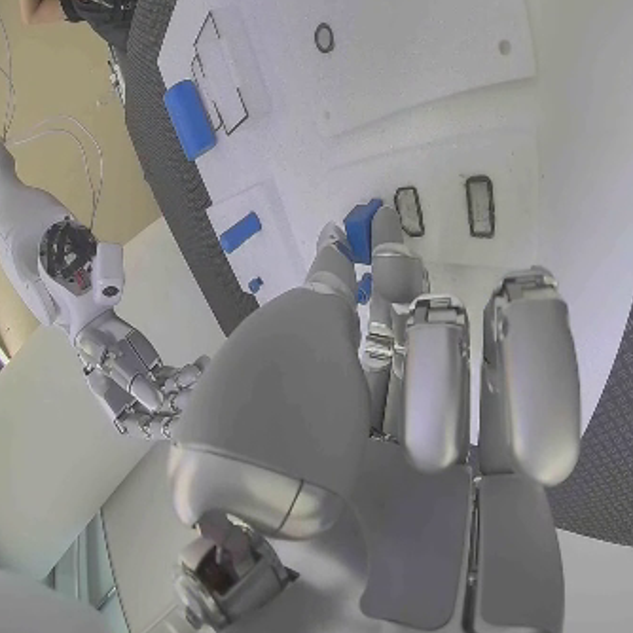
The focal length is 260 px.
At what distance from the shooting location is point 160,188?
1.526 ft

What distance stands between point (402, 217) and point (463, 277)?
0.042m

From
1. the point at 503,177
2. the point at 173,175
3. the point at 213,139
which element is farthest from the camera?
the point at 173,175

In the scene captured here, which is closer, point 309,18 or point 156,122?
point 309,18

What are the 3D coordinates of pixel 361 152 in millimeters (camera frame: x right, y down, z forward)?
(23, -70, 125)

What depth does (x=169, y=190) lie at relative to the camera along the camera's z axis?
42.2 centimetres

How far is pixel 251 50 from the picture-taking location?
0.131 m

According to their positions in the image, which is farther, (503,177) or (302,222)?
(302,222)

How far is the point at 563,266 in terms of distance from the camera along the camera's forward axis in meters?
0.080

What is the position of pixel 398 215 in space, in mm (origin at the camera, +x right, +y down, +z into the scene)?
(42, -42, 123)

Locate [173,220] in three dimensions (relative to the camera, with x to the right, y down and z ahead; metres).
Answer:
(-0.319, -0.163, 0.506)

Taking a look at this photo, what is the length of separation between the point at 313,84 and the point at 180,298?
1.507 metres

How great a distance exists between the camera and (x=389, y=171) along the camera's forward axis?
0.380ft

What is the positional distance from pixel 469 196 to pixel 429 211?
2.2 cm

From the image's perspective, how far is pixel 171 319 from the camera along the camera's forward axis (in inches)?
54.22

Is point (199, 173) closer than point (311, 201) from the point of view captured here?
No

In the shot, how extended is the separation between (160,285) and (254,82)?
1.429 metres

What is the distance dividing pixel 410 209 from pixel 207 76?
6.84 inches

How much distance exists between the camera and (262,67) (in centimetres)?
13.5

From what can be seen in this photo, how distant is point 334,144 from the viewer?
0.441 ft

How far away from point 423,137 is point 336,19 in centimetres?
6.1

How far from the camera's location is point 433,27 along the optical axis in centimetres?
6.5

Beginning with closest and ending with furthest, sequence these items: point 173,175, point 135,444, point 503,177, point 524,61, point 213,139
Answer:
point 524,61 → point 503,177 → point 213,139 → point 173,175 → point 135,444
